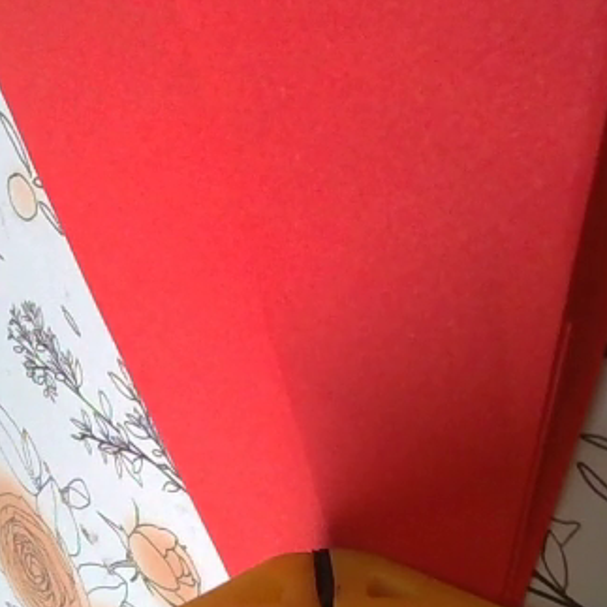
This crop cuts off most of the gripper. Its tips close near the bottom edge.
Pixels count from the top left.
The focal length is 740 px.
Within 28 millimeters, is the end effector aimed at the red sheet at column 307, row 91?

no

